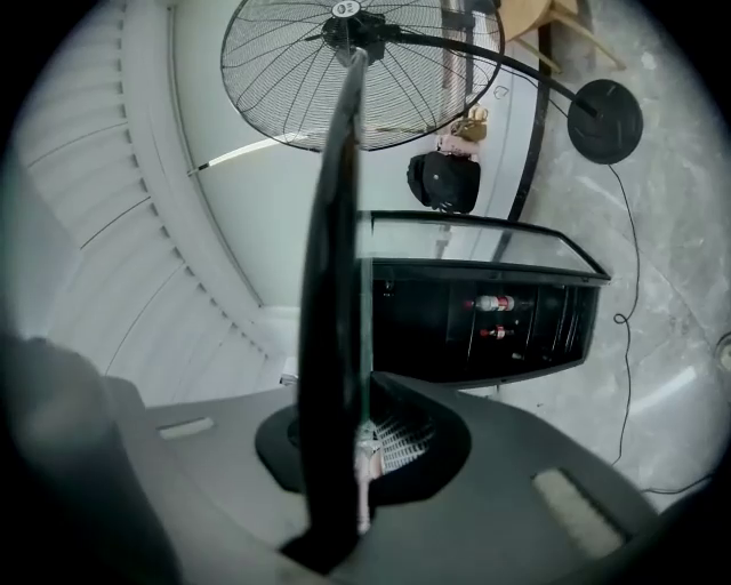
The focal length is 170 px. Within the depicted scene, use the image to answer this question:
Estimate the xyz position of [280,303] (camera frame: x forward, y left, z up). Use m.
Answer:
(2.182, 1.189, -0.203)

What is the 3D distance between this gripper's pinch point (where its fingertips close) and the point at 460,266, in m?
0.401

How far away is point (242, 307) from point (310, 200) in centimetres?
163.6

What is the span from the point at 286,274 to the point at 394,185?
1.431 meters

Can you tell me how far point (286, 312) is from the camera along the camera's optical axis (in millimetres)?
2205

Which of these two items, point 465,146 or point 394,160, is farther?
point 394,160

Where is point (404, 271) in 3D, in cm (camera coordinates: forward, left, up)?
(42.5, -9.2, 4.3)

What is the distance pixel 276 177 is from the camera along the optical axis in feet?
3.676

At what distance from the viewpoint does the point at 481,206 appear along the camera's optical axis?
0.972 metres

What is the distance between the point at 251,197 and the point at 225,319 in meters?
1.662

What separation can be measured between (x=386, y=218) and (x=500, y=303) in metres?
0.618

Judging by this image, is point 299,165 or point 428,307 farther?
point 299,165

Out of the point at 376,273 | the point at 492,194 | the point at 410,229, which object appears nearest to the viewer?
the point at 376,273

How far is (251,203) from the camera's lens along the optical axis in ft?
4.132

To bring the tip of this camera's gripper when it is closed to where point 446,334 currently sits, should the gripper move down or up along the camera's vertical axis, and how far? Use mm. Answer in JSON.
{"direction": "down", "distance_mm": 160}

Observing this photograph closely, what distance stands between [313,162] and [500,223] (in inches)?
48.97

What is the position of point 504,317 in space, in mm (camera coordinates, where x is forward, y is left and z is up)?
(672, -628, -133)

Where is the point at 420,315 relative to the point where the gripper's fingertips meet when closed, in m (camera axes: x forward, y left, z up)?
(0.644, -0.243, -0.071)

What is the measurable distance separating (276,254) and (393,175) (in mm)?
1318

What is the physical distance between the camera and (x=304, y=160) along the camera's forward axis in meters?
1.043

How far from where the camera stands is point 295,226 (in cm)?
142.1

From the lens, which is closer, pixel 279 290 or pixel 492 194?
pixel 492 194

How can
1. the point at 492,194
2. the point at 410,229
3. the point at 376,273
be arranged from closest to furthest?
the point at 376,273
the point at 410,229
the point at 492,194

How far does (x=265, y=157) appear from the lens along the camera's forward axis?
100.3 centimetres

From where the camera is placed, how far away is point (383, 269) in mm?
427

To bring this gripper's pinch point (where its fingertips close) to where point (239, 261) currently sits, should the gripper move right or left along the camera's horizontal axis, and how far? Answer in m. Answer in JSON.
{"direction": "left", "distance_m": 1.475}

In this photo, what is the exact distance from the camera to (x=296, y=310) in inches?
87.28
